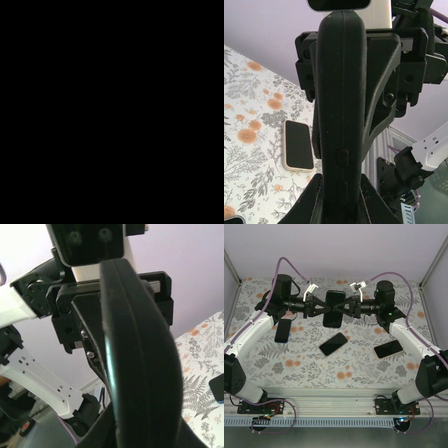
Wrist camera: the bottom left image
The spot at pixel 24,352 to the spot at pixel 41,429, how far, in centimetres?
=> 57.5 centimetres.
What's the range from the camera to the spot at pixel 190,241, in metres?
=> 0.608 metres.
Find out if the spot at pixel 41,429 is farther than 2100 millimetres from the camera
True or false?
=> False.
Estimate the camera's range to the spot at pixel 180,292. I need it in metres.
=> 0.685 metres.
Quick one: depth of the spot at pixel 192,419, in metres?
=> 0.428 metres.
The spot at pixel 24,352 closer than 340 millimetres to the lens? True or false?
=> False.
